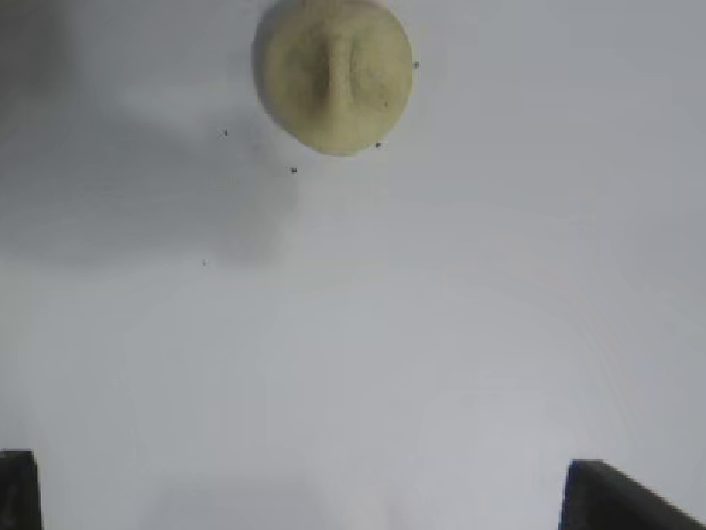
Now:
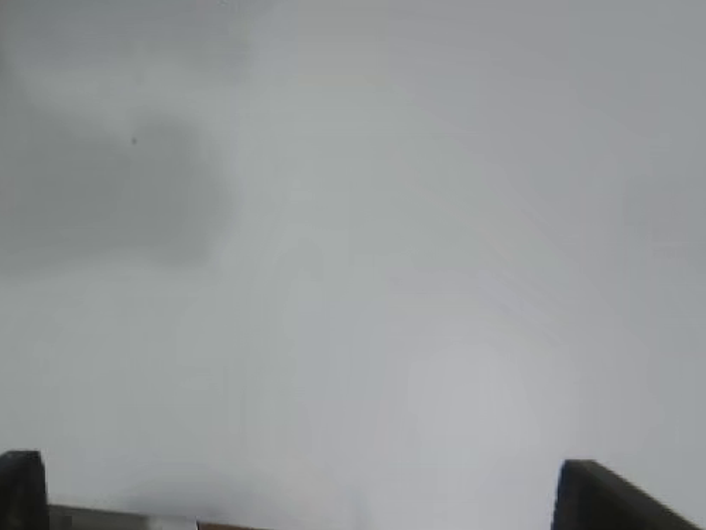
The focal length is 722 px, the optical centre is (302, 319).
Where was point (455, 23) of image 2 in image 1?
[537, 304]
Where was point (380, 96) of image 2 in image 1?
[444, 385]
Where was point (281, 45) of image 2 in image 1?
[334, 330]
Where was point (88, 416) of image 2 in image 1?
out of view
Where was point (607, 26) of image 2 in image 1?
out of view
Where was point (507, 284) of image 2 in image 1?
out of view
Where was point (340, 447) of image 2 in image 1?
out of view
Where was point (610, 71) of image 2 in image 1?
out of view
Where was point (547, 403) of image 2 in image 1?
out of view
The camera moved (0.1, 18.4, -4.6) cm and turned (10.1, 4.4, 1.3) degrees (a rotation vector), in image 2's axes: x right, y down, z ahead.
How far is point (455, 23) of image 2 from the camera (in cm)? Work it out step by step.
Match in image 1: (537, 304)
Lens distortion: small
Without the rotation = (537, 304) rotated by (-10.1, -4.4, -1.3) degrees = (480, 426)
Shift in y = 426 - 23 = 403 px
Pixels from centre = 426 - 319 = 107 px
Depth = (focal length · move down - pixels from centre · move ahead) / shift = (722 · 18.4 - 107 · (-4.6)) / 403 = (13284.8 - (-492.2)) / 403 = 13777 / 403 = 34.2 cm
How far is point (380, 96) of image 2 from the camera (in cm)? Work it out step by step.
Match in image 1: (444, 385)
Lens distortion: small
Without the rotation = (444, 385) rotated by (-10.1, -4.4, -1.3) degrees = (394, 512)
Shift in y = 512 - 96 = 416 px
Pixels from centre = 512 - 319 = 193 px
Depth = (focal length · move down - pixels from centre · move ahead) / shift = (722 · 18.4 - 193 · (-4.6)) / 416 = (13284.8 - (-887.8)) / 416 = 14172.6 / 416 = 34.1 cm
